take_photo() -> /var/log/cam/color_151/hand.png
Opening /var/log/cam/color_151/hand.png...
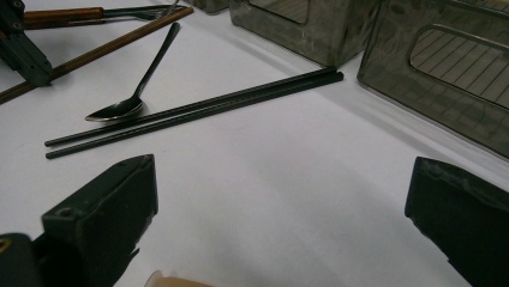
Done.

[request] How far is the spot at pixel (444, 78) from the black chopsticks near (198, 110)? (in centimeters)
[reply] 20.5
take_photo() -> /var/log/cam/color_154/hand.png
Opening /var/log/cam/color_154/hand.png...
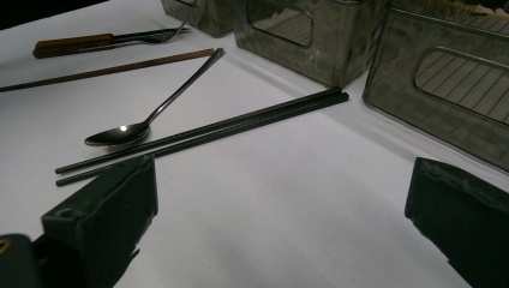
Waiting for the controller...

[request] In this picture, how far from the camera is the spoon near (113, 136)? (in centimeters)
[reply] 20.6
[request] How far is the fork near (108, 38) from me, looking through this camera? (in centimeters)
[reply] 34.0
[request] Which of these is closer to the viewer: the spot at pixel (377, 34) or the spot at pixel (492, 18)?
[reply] spot at pixel (377, 34)
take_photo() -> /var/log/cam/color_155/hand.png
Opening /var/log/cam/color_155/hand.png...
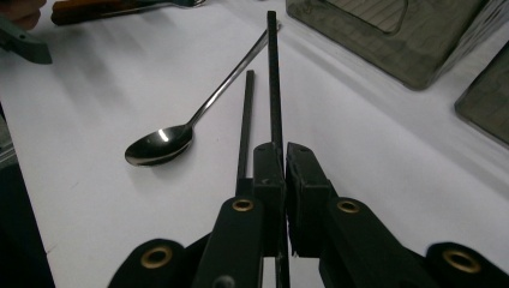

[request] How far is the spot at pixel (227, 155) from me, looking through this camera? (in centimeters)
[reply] 18.4
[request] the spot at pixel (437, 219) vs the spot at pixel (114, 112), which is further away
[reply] spot at pixel (114, 112)
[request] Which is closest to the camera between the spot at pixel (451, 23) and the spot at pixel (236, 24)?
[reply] spot at pixel (451, 23)
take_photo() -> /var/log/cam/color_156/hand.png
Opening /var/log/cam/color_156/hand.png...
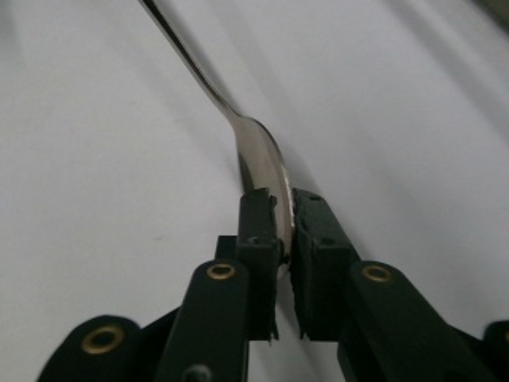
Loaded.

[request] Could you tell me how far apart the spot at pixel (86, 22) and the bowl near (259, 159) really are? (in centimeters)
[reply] 12.7
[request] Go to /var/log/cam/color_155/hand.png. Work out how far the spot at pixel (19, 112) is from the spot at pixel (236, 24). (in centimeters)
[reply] 21.8
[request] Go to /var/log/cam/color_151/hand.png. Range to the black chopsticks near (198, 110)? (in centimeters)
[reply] 21.0
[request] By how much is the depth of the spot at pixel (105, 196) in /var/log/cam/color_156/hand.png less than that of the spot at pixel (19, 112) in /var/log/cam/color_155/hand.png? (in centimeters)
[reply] 10.6
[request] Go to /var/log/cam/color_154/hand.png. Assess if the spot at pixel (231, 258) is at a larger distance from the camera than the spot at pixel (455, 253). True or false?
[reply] True
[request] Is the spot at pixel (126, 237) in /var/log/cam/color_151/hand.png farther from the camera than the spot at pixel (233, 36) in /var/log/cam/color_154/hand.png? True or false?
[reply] False
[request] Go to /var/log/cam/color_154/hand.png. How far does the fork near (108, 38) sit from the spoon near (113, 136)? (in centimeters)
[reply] 20.5
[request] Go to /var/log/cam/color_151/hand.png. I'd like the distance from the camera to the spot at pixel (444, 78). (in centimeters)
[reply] 21.5
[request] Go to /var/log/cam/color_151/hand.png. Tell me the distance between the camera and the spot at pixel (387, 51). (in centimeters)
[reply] 18.6
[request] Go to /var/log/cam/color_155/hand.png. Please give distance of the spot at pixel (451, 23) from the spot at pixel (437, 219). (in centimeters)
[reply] 11.2
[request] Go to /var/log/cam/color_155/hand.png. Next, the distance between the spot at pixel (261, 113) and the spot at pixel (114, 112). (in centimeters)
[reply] 12.6
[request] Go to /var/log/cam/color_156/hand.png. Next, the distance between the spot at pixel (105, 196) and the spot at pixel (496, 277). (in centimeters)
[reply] 13.5
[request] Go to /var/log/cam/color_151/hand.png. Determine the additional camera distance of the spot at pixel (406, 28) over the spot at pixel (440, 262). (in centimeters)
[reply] 4.0
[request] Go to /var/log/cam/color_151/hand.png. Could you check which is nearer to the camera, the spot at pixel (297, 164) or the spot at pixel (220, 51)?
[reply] spot at pixel (297, 164)
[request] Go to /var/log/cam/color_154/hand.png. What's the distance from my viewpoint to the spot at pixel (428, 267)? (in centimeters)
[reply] 13.2
